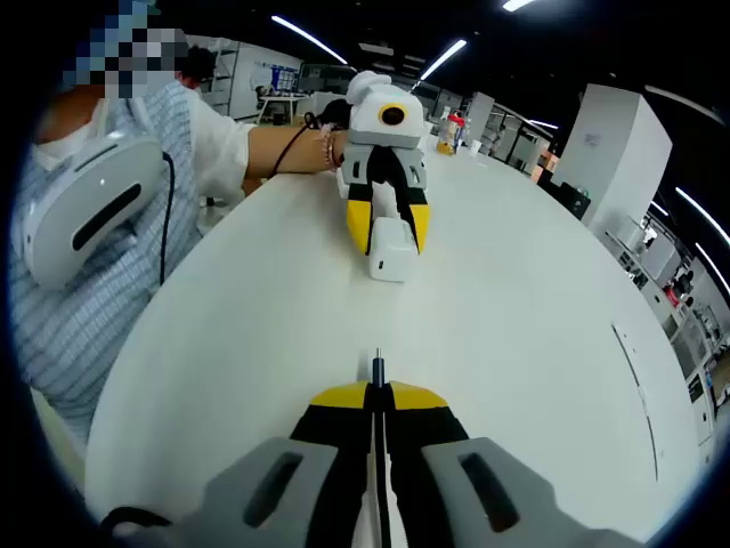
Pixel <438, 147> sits 847 mm from the camera.
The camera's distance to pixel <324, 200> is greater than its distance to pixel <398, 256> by 111 mm.
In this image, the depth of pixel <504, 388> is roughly 150 mm.
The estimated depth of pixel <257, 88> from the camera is 3895 mm.
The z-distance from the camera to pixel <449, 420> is 73 mm.
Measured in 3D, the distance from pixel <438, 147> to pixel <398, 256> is 864 mm.
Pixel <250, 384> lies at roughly 115 mm from the camera.
